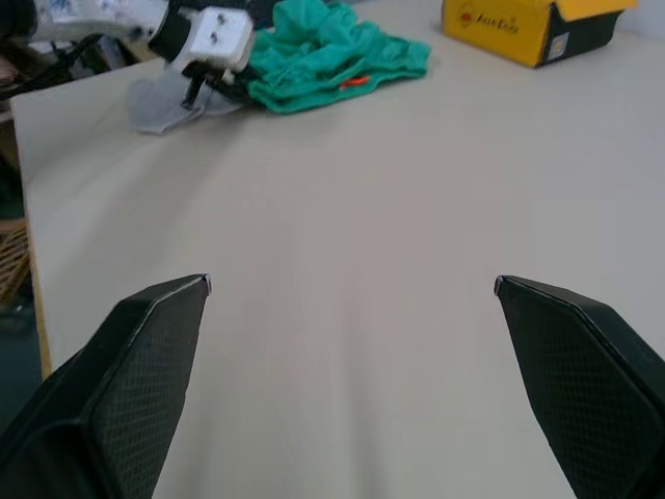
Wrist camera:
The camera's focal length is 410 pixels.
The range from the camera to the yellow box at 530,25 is 48.1cm.
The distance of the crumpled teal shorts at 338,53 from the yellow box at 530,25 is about 23.6cm.
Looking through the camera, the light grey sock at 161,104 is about 49.8cm away.
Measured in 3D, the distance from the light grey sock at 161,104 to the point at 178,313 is 49.1cm.
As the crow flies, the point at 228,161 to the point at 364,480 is 32.5cm.
